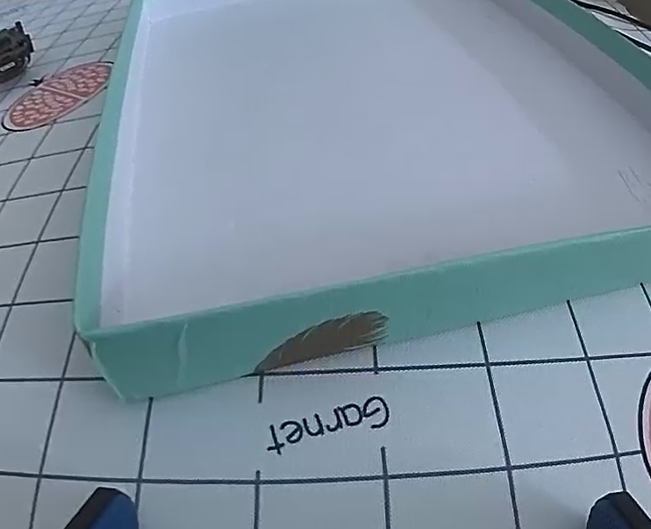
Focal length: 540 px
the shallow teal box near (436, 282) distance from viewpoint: 12cm
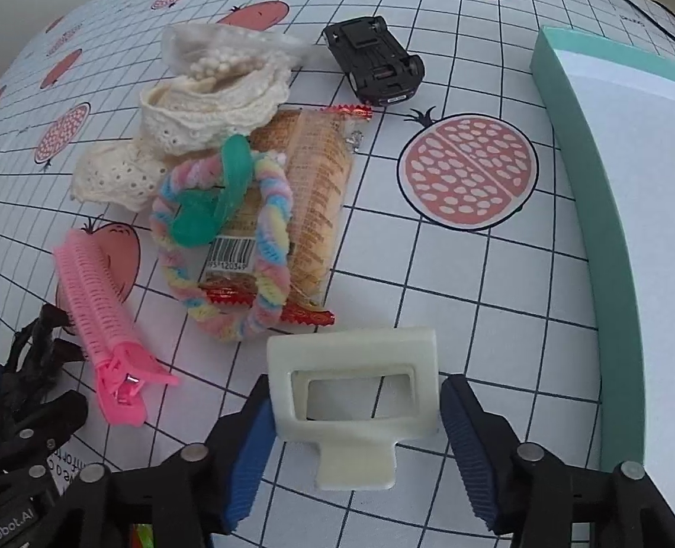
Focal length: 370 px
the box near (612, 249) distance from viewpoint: 11cm
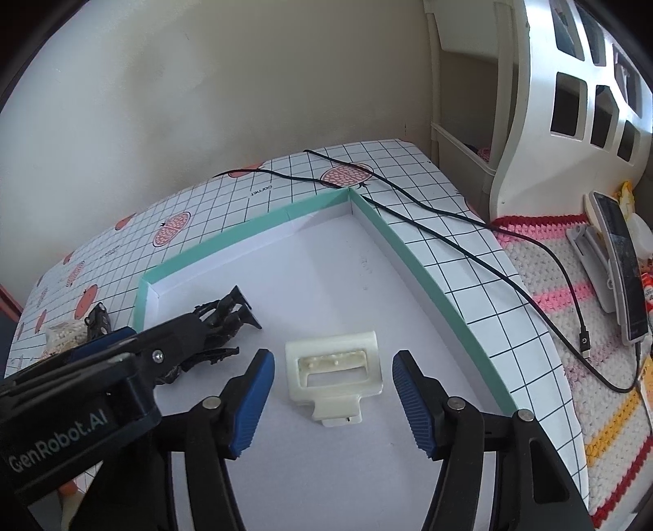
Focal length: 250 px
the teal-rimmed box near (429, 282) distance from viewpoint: 15cm
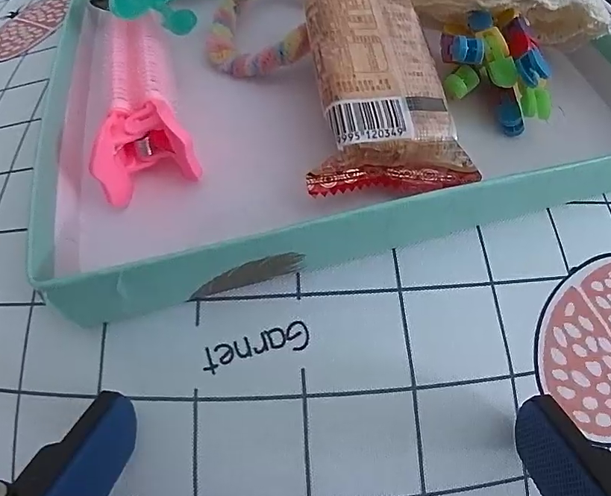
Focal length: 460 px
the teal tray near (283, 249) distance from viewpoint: 12cm
